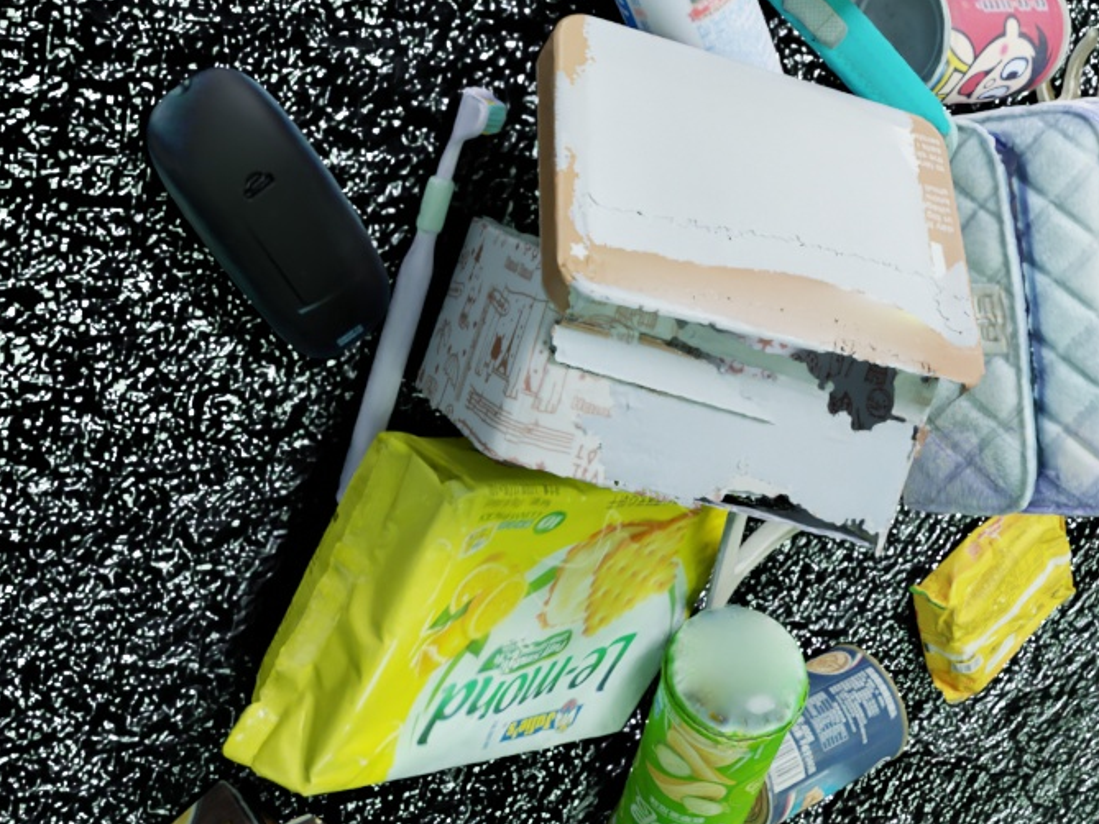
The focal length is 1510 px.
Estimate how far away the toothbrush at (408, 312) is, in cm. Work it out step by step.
Edge pixels: (490, 90), (338, 496)
Real span across the view: about 17.8 cm
Span in the image = sqrt((490 - 338)^2 + (496 - 90)^2) = 434 px
Depth = focal length * real span / span in the image = 1510 * 17.8 / 434 = 61.9 cm
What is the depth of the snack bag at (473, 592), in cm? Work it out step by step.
Edge pixels: (461, 439), (301, 793)
Real span across the view: about 17.6 cm
Span in the image = sqrt((461 - 301)^2 + (793 - 439)^2) = 388 px
Depth = focal length * real span / span in the image = 1510 * 17.6 / 388 = 68.5 cm
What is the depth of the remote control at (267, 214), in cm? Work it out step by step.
Edge pixels: (177, 87), (362, 337)
Real span across the view: about 11.6 cm
Span in the image = sqrt((362 - 177)^2 + (337 - 87)^2) = 311 px
Depth = focal length * real span / span in the image = 1510 * 11.6 / 311 = 56.3 cm
